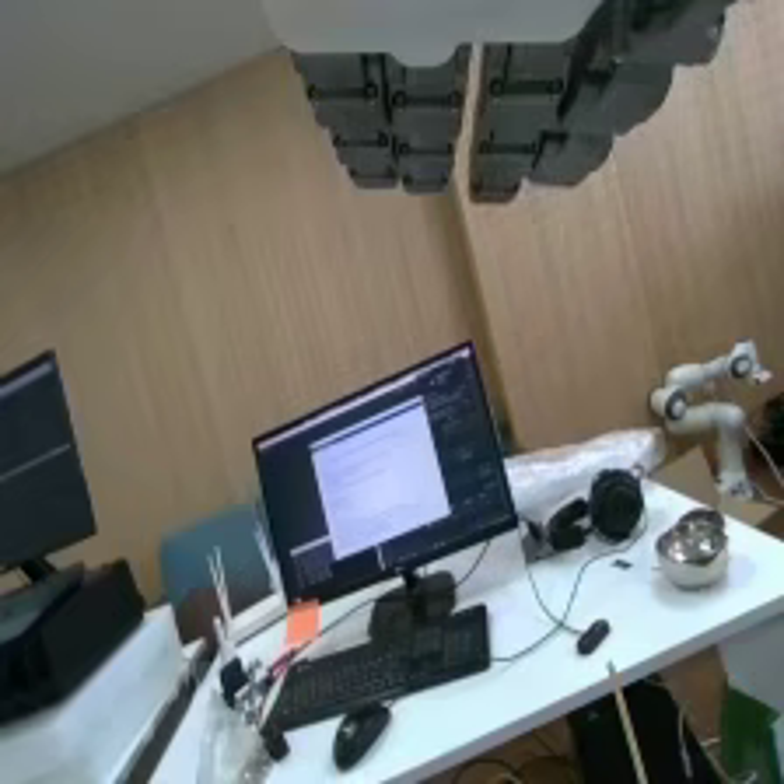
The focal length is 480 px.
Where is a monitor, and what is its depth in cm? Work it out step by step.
Pixel: (376, 474)
Edges: (271, 530), (496, 434)
Apparent size = √((496 − 271)² + (530 − 434)²) = 245 px
Real size ≈ 53.6 cm
Depth = focal length × real size / apparent size = 480 × 53.6 / 245 = 105.0 cm
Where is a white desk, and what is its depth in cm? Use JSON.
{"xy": [509, 691], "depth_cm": 75.0}
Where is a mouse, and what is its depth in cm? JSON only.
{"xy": [362, 736], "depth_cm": 75.6}
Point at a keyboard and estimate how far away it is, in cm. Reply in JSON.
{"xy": [386, 670], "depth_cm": 89.7}
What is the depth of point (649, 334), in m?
2.64
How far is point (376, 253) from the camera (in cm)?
269.9
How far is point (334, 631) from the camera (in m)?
1.13
